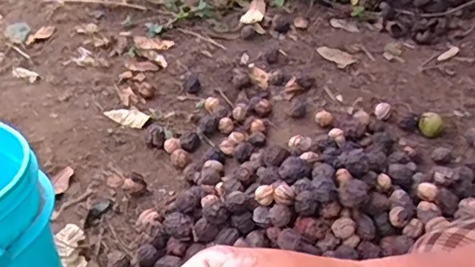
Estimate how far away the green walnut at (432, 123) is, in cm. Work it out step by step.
Endpoints: (430, 111), (430, 137)
Real size ≈ 5.9 cm
Size in the image = 137 - 111 = 26 px
Focal length ≈ 510 px
Depth = focal length × real size / size in the image = 510 × 5.9 / 26 = 115.7 cm
